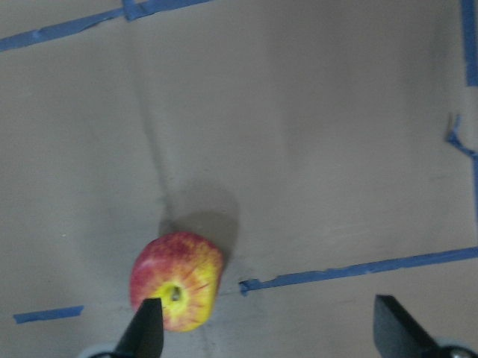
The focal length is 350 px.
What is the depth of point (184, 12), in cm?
25.7
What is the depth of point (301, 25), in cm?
25.4
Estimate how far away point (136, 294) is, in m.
0.248
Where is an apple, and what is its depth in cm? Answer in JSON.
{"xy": [178, 268], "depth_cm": 23.8}
